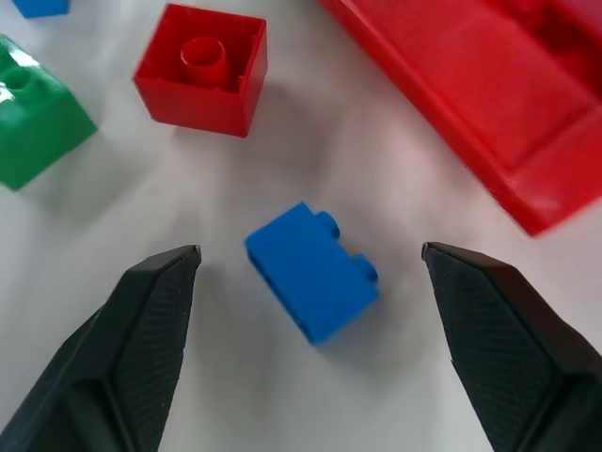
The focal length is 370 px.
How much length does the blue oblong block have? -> Approx. 3.2 cm.
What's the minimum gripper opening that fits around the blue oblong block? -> Approx. 2.1 cm.
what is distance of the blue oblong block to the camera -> Approx. 9.3 cm.
